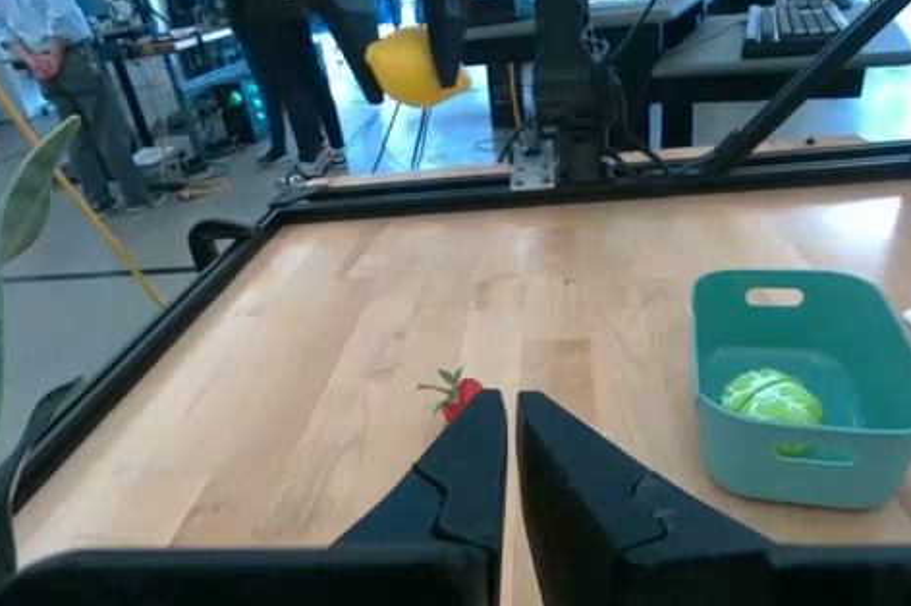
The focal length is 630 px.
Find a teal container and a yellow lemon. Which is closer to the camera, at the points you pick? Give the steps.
Teal container: at (830, 338), depth ~ 38.8 cm
Yellow lemon: at (398, 55), depth ~ 33.4 cm
Depths: 33.4 < 38.8
Closer: yellow lemon
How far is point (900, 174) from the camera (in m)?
0.641
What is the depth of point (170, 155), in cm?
374.3
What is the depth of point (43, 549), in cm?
34.3
